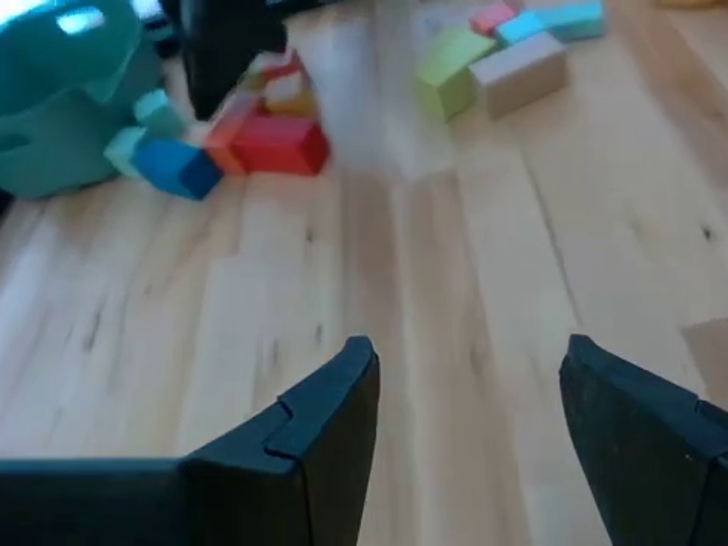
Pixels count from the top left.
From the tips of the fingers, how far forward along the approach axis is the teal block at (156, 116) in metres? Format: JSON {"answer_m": 0.34}
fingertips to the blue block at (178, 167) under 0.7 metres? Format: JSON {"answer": true}
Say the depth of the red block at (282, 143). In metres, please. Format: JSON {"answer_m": 0.34}
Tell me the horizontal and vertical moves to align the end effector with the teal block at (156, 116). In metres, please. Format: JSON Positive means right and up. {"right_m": -0.24, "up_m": 0.04}
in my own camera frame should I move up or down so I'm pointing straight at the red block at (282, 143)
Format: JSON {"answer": "up"}
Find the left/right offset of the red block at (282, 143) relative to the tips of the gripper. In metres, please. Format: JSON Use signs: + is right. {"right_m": -0.11}
